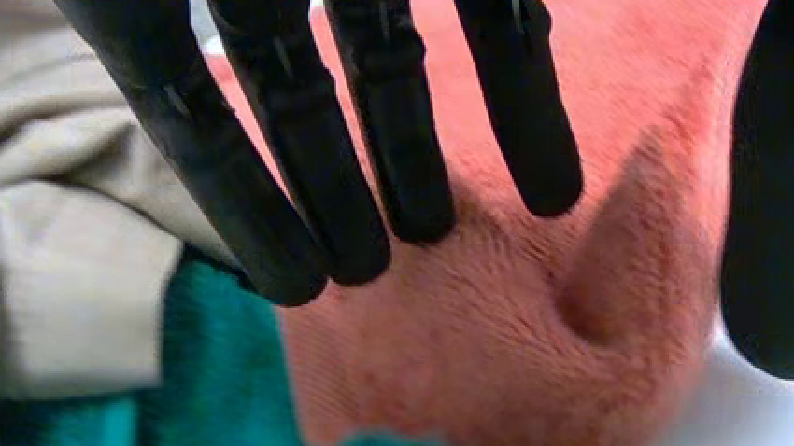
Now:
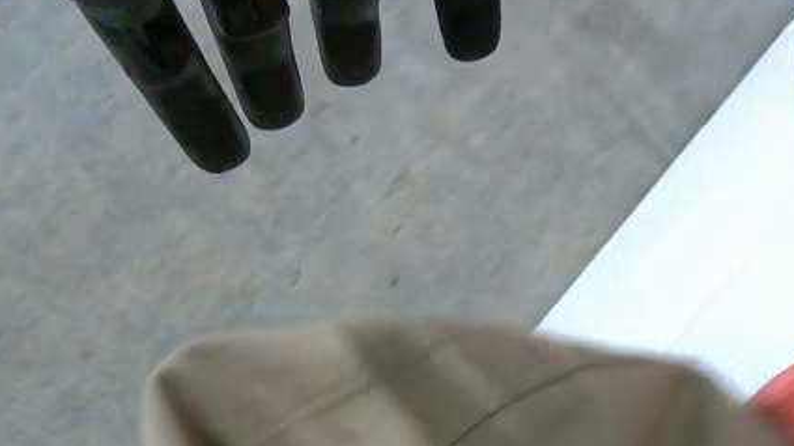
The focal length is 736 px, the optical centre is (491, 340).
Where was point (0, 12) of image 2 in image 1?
out of view
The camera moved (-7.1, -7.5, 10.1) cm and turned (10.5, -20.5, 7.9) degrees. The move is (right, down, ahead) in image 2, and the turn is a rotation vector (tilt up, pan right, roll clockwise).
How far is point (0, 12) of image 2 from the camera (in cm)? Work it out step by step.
Same point in image 1: out of view, so can't triangulate
Depth ~ 40.6 cm
